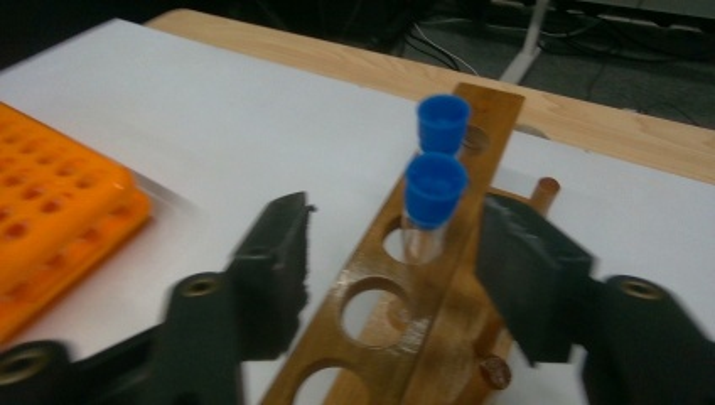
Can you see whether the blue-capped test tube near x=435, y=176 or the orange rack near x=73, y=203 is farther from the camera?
the orange rack
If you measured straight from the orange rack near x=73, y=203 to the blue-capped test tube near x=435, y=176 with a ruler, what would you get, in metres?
0.215 m
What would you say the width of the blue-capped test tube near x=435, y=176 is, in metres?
0.013 m
